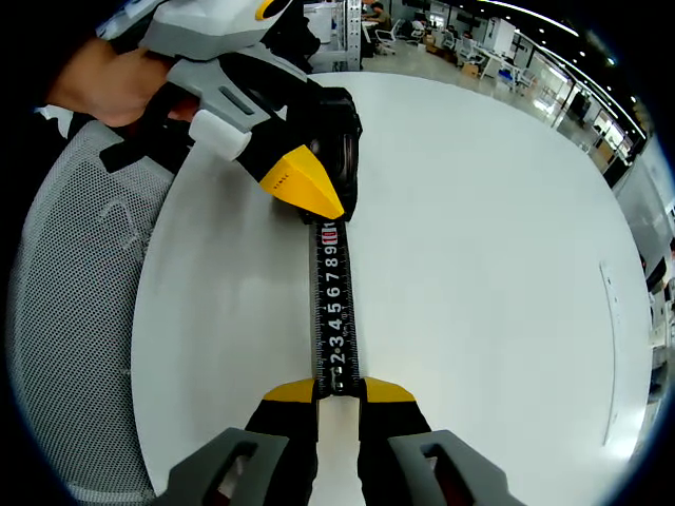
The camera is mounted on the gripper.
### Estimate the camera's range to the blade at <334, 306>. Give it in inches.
about 4.8 in

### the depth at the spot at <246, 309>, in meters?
about 0.142 m

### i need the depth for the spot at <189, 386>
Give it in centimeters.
about 12.0 cm

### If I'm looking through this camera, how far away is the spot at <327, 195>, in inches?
about 4.9 in

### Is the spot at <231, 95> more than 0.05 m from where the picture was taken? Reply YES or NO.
YES

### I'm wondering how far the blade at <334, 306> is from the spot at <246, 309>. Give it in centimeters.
about 6.5 cm

